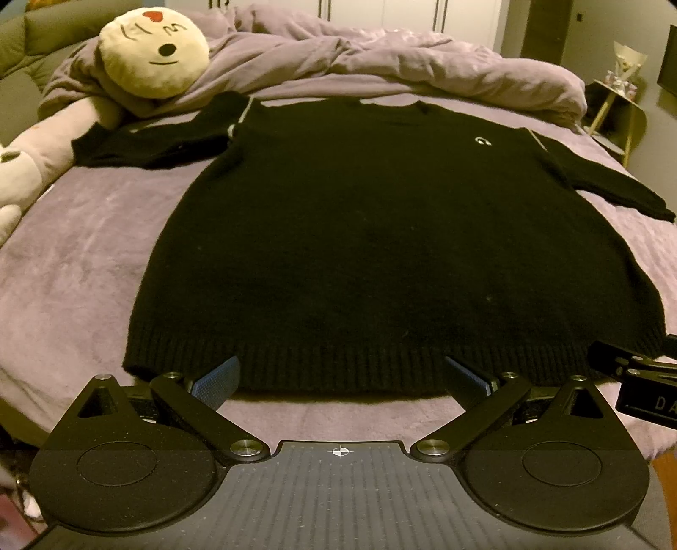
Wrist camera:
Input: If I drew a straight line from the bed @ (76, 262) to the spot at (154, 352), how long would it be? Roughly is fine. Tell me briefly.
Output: I'd say 20 cm.
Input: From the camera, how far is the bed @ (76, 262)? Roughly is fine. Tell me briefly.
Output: I'd say 27 cm.
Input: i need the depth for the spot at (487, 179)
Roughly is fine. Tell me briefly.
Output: The camera is 39 cm from the spot at (487, 179).
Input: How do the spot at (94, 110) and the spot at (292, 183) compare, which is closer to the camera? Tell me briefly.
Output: The closer one is the spot at (292, 183).
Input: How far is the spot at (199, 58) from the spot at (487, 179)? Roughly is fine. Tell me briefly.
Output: 66 cm or so.
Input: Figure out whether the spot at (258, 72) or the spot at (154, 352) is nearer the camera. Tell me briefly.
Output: The spot at (154, 352) is nearer the lens.
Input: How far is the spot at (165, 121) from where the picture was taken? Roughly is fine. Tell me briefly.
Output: Roughly 55 cm from the viewpoint.
